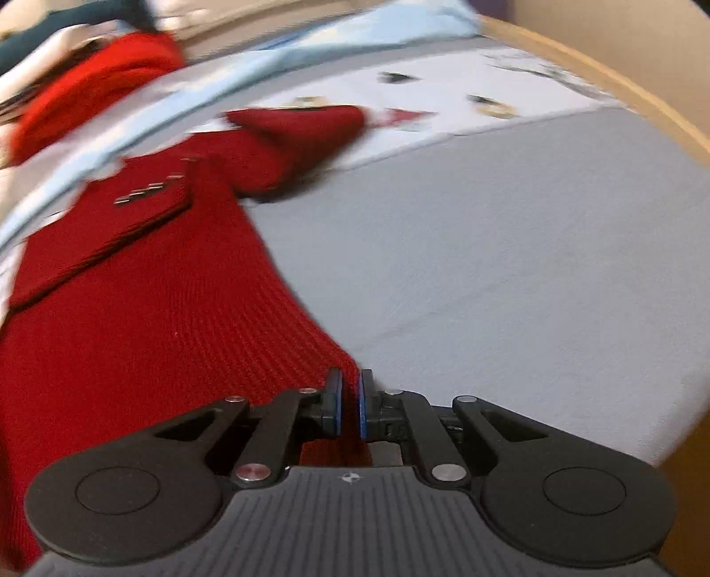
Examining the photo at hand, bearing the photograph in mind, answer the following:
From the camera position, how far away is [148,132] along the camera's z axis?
0.535m

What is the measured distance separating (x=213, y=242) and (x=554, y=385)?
27.1 centimetres

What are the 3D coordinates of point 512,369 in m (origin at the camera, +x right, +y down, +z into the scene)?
(0.101, 0.044, 0.190)

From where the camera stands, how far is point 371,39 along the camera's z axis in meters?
0.579

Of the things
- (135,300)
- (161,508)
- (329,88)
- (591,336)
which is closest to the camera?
(161,508)

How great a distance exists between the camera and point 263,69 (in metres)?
0.553

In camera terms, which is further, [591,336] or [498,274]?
[498,274]

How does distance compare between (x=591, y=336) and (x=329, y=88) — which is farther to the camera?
(x=329, y=88)

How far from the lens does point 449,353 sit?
8.06 inches

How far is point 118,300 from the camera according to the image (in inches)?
9.08

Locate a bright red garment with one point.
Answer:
(88, 84)

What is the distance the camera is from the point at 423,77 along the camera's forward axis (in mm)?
456

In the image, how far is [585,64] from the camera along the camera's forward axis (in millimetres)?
413

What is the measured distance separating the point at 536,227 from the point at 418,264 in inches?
4.48

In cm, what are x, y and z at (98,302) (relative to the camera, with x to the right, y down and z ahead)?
(-22.5, 0.3, 23.3)

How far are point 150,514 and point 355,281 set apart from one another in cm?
21.8

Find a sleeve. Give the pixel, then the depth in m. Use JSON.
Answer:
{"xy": [301, 133], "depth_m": 0.298}

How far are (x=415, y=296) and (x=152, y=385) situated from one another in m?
0.188

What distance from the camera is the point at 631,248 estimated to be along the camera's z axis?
0.727 ft
